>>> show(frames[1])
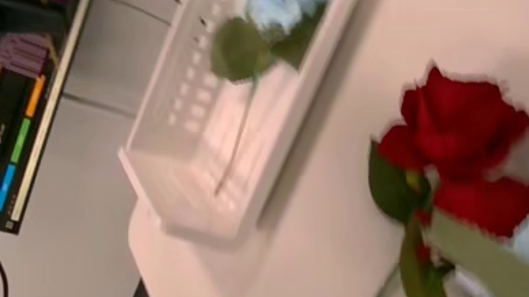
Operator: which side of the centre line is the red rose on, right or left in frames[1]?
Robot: right
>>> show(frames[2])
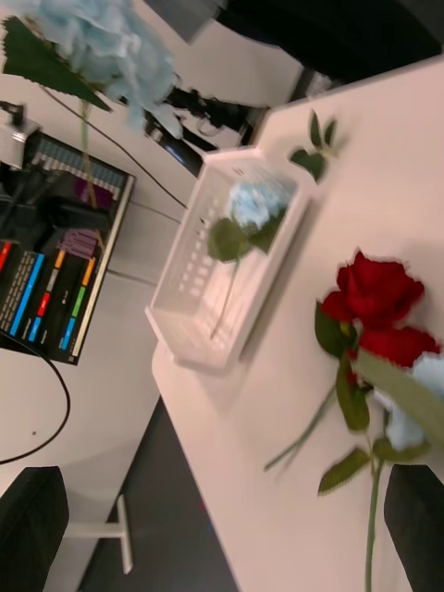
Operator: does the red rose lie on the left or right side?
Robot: right
